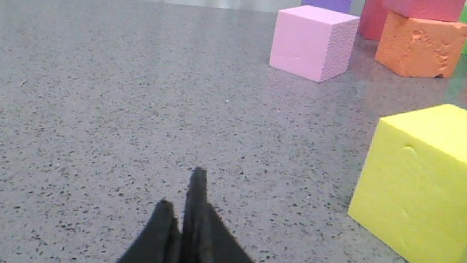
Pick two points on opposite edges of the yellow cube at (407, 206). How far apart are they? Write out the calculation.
Physical size ≈ 7.4 cm
Opposite edges: (407, 112), (407, 259)
Apparent size = 259 - 112 = 147 px
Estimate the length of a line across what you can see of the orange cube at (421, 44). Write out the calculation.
Physical size ≈ 6.3 cm
Opposite edges: (416, 77), (425, 19)
Apparent size = √((425 - 416)² + (77 - 19)²) = 59 px
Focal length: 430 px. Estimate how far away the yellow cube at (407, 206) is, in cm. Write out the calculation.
Depth = focal length · physical size / apparent size = 430 · 7.4 / 147 = 21.6 cm
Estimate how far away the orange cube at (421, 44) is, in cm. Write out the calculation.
Depth = focal length · physical size / apparent size = 430 · 6.3 / 59 = 45.9 cm
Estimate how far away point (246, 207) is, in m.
0.243
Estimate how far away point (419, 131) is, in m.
0.205
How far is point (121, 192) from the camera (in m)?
0.245
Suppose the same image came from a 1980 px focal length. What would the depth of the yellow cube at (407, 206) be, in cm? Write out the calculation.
Depth = focal length · physical size / apparent size = 1980 · 7.4 / 147 = 99.7 cm
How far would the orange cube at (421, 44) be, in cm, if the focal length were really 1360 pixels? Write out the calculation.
Depth = focal length · physical size / apparent size = 1360 · 6.3 / 59 = 145.2 cm
